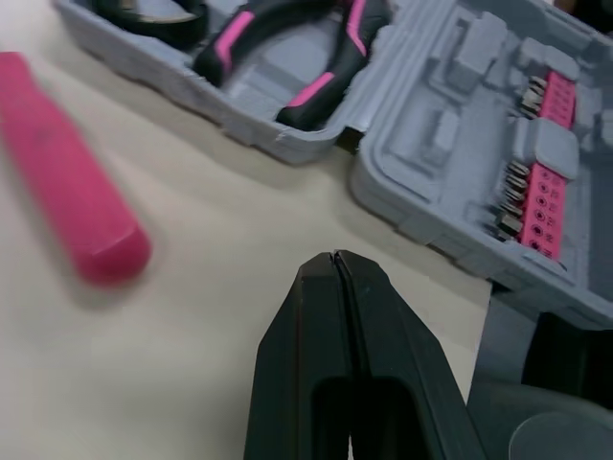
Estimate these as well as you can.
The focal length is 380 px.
1. What is the distance between the camera and point 35,357?
10.2cm
2. Tell me the distance from the viewpoint to point 314,215.
14.5cm
3. Can you tell if point 22,382 is more than 4cm away from the camera?
yes
4. Let me know the depth of point 71,279.
11.2cm
5. quick check: point 177,366 or point 469,275 closer to cam?
point 177,366
6. From this vantage point, how far off is point 26,381?
9.9cm
